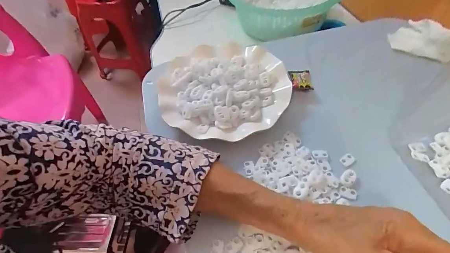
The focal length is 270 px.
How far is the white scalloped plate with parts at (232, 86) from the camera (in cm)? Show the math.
Endpoints: (157, 92), (292, 92)
Real size ≈ 19.6 cm
Apparent size = 292 − 157 = 135 px
Distance from the camera = focal length × real size / apparent size = 270 × 19.6 / 135 = 39.2 cm
